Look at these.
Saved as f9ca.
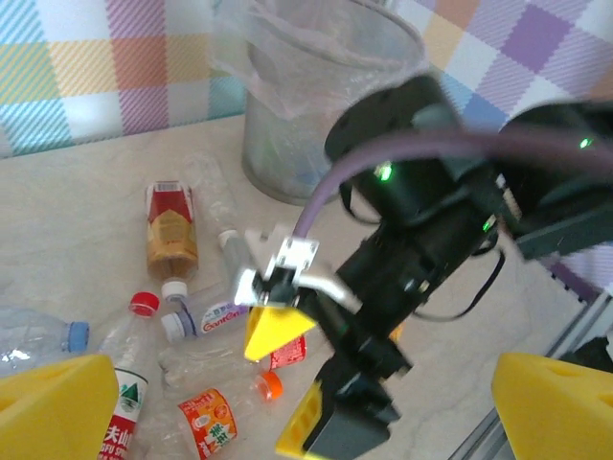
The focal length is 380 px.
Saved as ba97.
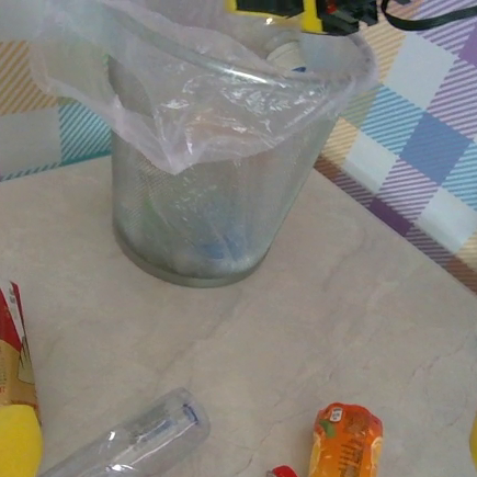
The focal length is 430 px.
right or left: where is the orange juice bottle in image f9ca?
Left
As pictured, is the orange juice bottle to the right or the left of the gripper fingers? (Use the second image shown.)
Right
